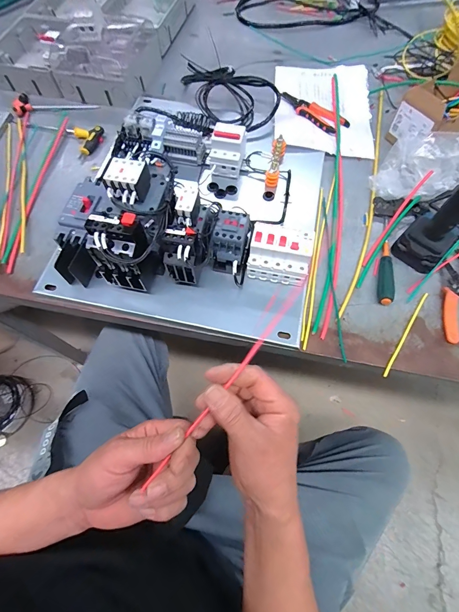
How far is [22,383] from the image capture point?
1.03m

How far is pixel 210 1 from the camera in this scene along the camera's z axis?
88.6cm

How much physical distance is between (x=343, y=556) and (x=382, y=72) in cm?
97.9

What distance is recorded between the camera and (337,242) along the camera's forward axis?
1.791ft

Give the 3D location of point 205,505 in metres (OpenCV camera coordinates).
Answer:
(-0.035, 0.292, 0.456)

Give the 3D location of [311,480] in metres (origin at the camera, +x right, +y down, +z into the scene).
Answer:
(0.138, 0.294, 0.523)

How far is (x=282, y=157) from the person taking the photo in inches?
24.29

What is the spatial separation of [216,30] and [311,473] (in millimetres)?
1069

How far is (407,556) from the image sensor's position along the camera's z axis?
33.83 inches

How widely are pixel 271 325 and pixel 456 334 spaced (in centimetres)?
27.7

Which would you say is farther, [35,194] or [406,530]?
[406,530]

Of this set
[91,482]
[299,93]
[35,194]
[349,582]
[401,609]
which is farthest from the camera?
[401,609]

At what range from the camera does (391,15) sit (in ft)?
2.78

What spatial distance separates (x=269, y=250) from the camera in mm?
461

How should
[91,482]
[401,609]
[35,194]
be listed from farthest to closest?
[401,609] → [35,194] → [91,482]

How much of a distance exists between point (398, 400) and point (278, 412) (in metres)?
0.90

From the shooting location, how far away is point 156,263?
0.48 meters

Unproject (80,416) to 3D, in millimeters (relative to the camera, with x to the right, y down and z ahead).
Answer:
(-250, 186, 525)

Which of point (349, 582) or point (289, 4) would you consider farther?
point (289, 4)

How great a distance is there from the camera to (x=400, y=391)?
1007 millimetres

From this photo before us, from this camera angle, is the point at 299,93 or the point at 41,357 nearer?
the point at 299,93

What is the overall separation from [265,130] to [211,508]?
69.3 cm

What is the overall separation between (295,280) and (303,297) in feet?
0.10
